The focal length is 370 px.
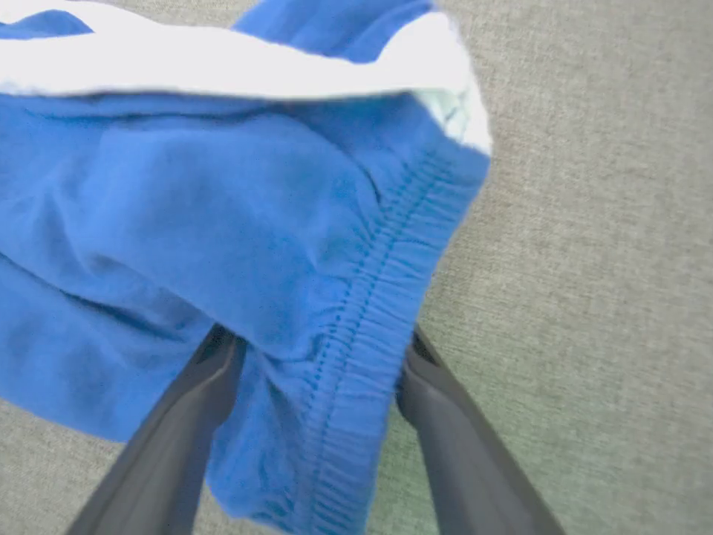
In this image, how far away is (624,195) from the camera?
13.2 centimetres

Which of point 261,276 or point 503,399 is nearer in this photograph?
point 261,276

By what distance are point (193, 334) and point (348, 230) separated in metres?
0.06

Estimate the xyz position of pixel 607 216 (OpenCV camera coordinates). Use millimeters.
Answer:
(83, -17, 130)

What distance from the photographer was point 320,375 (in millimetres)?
85

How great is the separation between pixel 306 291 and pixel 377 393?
1.15 inches

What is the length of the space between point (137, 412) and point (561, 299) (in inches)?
5.40

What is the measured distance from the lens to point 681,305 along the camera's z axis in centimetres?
12.4

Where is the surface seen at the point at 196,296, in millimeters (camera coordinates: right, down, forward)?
(-38, 7, 84)

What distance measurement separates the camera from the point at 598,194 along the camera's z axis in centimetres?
13.1

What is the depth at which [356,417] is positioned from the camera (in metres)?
0.09

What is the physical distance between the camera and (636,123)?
0.14m

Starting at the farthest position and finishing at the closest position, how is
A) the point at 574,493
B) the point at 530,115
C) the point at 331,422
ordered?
the point at 530,115 > the point at 574,493 > the point at 331,422

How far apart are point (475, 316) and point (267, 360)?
0.07 m

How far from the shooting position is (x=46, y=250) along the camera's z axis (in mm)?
94

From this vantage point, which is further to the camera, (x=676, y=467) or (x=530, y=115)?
(x=530, y=115)

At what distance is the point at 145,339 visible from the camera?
4.02 inches

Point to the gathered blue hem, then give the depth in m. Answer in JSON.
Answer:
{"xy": [364, 311], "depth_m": 0.088}
